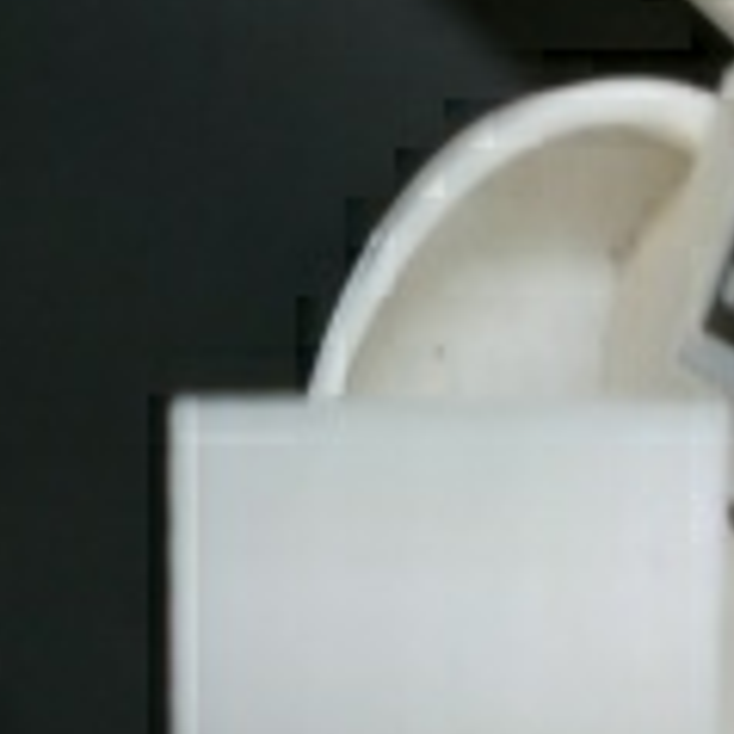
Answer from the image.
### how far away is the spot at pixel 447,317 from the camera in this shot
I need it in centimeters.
The photo places the spot at pixel 447,317 at a depth of 16.0 cm.

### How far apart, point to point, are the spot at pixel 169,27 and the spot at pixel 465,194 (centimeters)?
The segment joining the spot at pixel 169,27 and the spot at pixel 465,194 has a length of 5.2 cm.

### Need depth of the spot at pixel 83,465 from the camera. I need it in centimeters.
The spot at pixel 83,465 has a depth from the camera of 16.7 cm.

